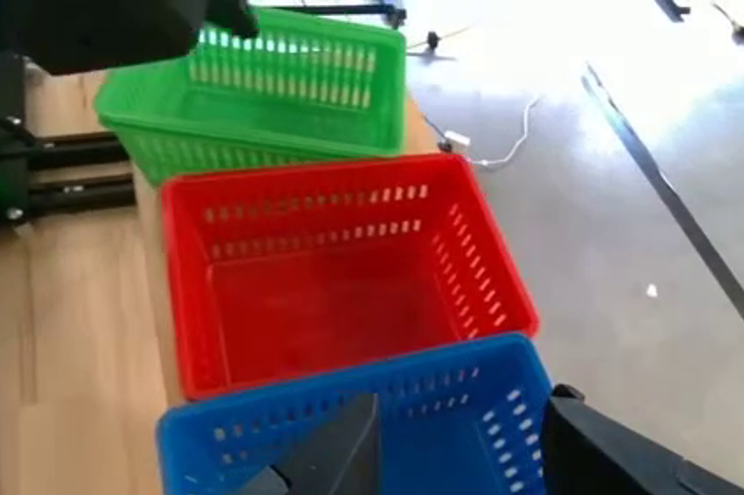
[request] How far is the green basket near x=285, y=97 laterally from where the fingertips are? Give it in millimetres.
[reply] Left: 111 mm
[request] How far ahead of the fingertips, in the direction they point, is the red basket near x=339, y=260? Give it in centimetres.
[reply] 23.5 cm
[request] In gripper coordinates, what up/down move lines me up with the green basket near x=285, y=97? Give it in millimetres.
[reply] Up: 60 mm
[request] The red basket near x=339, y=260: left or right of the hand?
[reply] Left
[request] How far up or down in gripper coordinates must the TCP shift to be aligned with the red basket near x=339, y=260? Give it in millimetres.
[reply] Down: 33 mm
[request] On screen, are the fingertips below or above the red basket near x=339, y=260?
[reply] Below
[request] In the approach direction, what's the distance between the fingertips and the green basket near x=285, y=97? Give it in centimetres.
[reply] 37.3 cm
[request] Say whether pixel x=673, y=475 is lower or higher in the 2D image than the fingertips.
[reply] Lower
